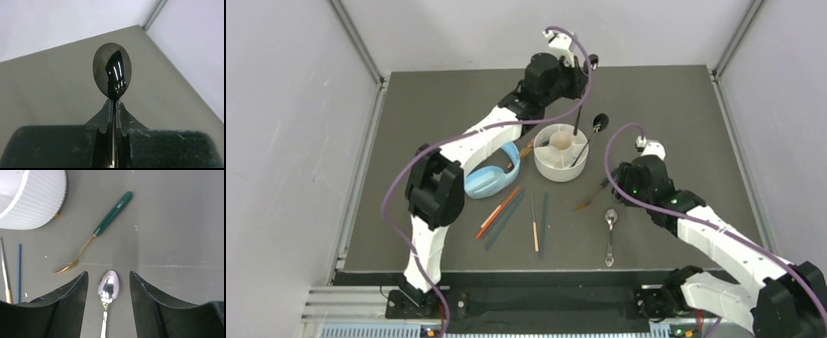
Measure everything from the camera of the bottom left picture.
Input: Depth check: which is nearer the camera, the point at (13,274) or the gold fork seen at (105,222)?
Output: the gold fork seen at (105,222)
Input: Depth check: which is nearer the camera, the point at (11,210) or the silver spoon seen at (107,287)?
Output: the point at (11,210)
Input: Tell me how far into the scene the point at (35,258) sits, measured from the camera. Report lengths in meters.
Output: 0.255 m
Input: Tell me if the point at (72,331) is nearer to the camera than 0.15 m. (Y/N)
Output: Y
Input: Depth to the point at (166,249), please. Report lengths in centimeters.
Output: 20.5 cm
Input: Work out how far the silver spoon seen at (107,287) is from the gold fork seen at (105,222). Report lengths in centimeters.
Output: 10.3 cm
